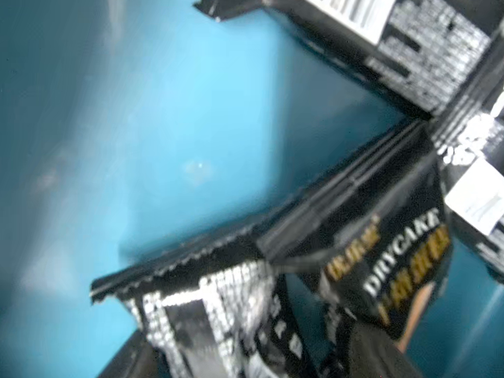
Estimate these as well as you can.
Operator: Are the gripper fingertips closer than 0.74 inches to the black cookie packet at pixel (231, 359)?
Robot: Yes
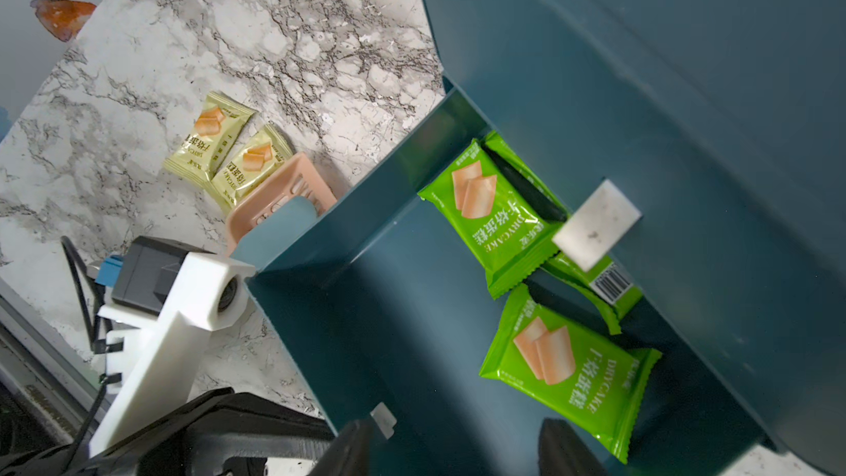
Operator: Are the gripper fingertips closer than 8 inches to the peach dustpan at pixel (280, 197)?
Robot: No
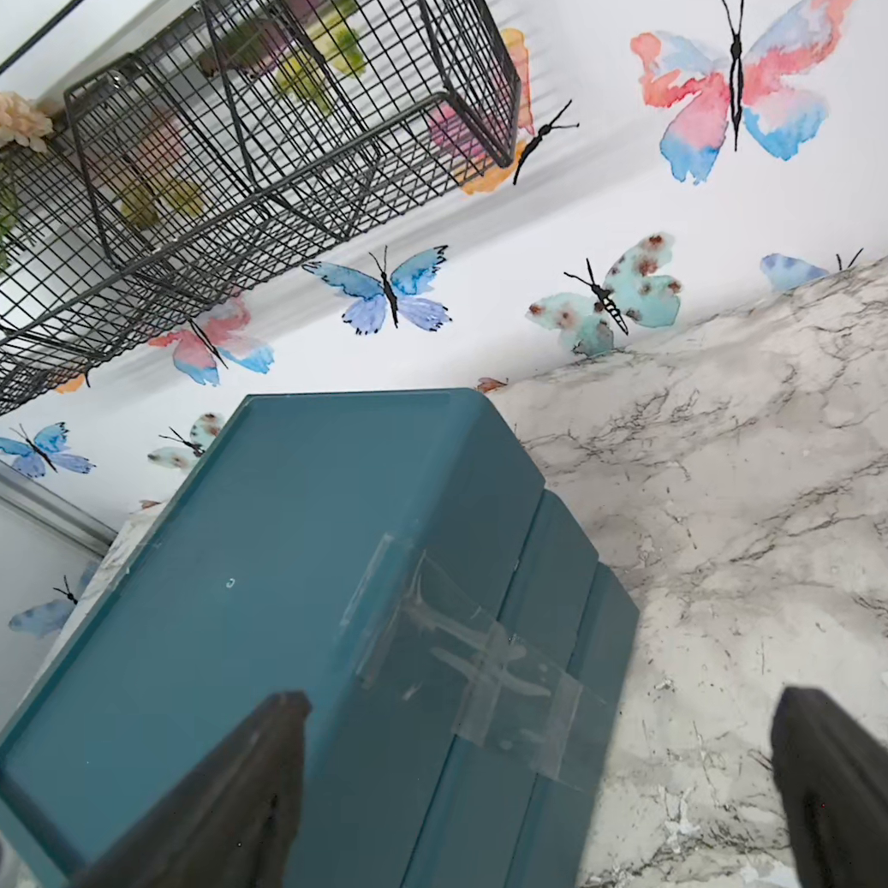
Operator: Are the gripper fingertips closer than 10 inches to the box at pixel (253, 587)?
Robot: Yes
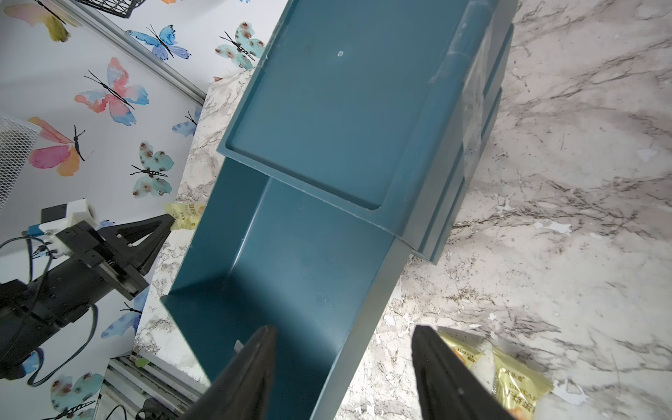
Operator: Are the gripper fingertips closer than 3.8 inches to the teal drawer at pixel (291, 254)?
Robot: No
